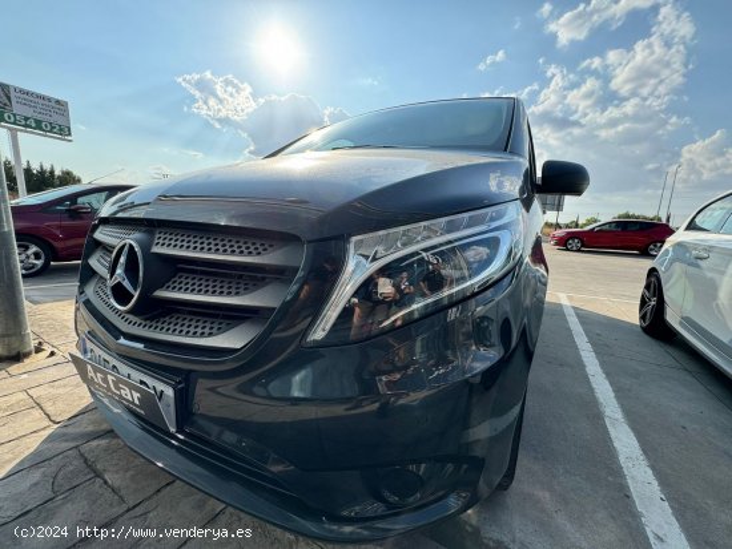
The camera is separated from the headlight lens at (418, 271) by 123.0 cm.
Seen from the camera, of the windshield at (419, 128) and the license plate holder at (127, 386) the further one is the windshield.
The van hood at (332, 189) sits 137.6 cm from the camera.
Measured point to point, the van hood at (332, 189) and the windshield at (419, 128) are 148.1 cm apart.
